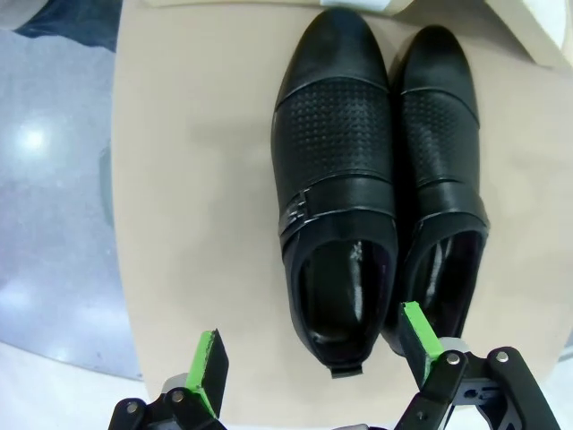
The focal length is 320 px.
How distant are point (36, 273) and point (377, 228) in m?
1.78

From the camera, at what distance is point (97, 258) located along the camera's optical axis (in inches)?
50.90

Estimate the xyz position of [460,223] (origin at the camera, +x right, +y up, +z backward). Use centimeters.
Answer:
(10.8, -0.2, -18.4)

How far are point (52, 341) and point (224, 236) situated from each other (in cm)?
186.6

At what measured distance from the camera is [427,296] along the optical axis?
240mm

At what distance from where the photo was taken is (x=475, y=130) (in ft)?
0.75

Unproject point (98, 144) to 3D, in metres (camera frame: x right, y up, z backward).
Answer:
(-0.776, 0.312, -1.158)

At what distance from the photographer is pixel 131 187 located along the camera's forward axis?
0.27 metres

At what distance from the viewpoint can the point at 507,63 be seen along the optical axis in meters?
0.25

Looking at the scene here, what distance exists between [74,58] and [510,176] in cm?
150.9

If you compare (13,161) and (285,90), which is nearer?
(285,90)

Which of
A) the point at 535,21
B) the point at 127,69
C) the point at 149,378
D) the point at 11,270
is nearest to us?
the point at 535,21

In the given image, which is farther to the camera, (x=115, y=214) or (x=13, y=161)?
(x=13, y=161)

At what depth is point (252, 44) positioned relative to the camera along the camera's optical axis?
24.5 cm

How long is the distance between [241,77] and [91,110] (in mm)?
1202

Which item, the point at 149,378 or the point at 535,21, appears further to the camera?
the point at 149,378

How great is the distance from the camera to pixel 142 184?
274 millimetres

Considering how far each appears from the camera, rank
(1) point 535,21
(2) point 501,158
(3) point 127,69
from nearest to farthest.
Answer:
(1) point 535,21
(3) point 127,69
(2) point 501,158

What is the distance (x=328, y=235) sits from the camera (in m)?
0.18

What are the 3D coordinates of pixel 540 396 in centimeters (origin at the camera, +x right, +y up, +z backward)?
(7.4, -5.1, -6.3)

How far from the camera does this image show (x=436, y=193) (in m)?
0.19

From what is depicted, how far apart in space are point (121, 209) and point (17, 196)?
58.69 inches

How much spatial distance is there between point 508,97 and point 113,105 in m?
0.38
